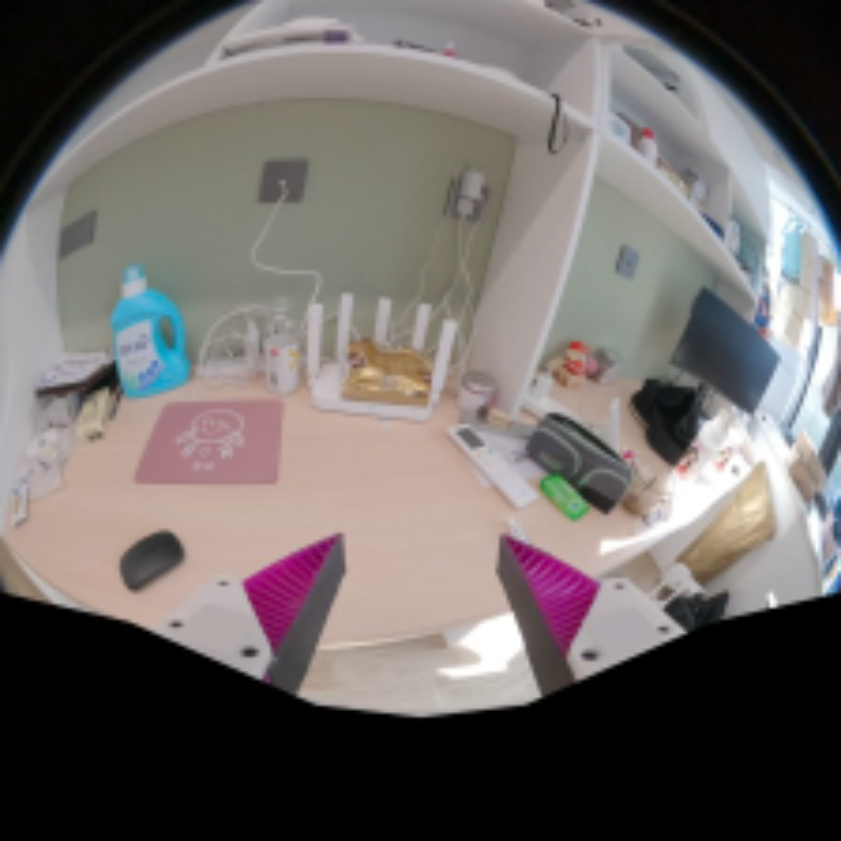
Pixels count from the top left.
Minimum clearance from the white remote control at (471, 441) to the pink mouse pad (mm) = 288
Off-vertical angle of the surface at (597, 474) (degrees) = 7
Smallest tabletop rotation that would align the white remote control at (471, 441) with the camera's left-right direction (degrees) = 56
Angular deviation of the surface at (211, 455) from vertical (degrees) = 90
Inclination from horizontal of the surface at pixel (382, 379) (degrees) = 52
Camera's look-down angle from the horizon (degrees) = 36
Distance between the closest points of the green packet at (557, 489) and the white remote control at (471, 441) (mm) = 30
